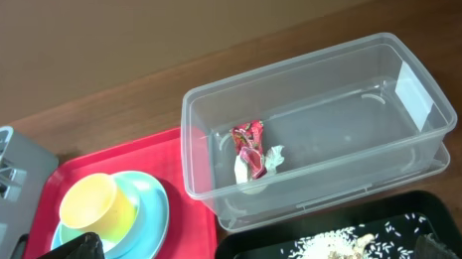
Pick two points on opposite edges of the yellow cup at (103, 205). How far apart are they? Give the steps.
Actual span: about 9.4 cm
Edges: (67, 194), (135, 216)
Span in the image = sqrt((135 - 67)^2 + (216 - 194)^2) = 71 px
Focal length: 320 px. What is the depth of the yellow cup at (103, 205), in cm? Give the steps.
Distance from the camera = focal length * actual span / span in the image = 320 * 9.4 / 71 = 42.4 cm
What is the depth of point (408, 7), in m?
0.636
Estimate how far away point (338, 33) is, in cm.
63.6
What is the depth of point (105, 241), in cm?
40.9
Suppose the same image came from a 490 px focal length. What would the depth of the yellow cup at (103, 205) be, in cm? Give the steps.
Distance from the camera = focal length * actual span / span in the image = 490 * 9.4 / 71 = 64.9 cm
